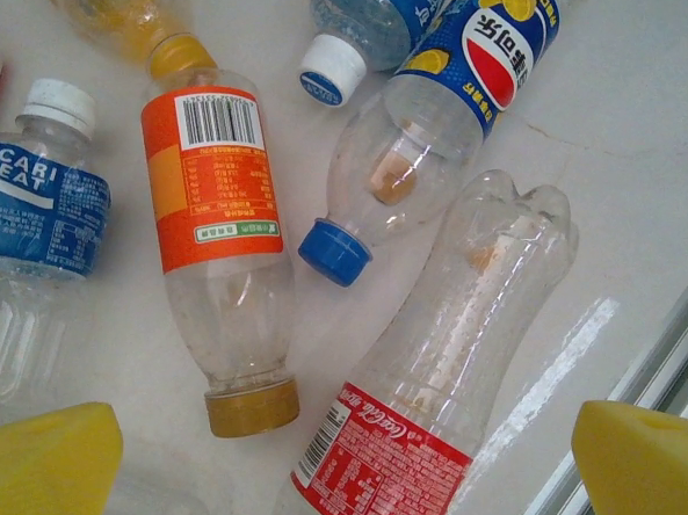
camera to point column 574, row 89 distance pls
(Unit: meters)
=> Estimated at 0.27 meters.
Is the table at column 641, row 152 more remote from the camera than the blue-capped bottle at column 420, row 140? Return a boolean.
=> true
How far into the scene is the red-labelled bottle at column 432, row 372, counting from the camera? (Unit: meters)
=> 0.18 meters.
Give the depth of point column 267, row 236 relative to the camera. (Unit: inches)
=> Maybe 8 inches.
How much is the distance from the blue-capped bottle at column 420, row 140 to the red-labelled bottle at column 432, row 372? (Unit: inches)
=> Roughly 4 inches in a straight line.
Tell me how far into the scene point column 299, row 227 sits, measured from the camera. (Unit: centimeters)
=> Close to 24 centimeters.
